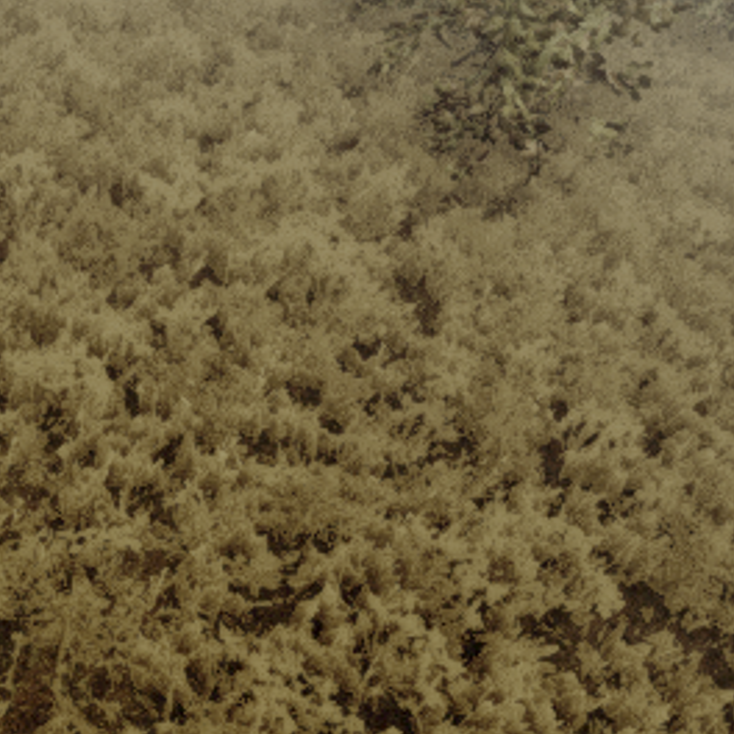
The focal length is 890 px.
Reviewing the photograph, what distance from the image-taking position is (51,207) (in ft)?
23.5

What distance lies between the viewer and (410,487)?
6875 mm

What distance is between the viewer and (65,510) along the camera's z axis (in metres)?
5.61

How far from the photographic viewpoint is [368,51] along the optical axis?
1027 centimetres

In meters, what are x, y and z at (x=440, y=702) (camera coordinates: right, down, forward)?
(0.32, 1.79, 5.63)

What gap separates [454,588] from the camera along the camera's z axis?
617 centimetres

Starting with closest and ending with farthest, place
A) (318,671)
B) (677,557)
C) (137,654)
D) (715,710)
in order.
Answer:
(137,654), (318,671), (715,710), (677,557)

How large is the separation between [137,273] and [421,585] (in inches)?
117

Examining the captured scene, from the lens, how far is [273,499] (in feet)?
20.5

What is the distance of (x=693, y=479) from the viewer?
7967 mm

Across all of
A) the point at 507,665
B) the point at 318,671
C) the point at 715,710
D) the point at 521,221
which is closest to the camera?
the point at 318,671

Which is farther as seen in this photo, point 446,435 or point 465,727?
point 446,435

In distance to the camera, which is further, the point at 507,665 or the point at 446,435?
the point at 446,435

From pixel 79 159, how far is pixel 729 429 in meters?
5.96

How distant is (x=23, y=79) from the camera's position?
7649 mm

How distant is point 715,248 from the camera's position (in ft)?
34.4

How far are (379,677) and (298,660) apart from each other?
771 millimetres

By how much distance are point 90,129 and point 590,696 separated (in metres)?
5.49

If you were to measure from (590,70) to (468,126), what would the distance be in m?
1.49

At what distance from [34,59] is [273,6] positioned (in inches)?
120

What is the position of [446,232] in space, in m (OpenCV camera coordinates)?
(0.68, -1.29, 8.52)

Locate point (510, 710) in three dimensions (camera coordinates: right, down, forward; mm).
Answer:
(723, 1900, 5962)

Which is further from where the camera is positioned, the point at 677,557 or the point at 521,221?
the point at 521,221
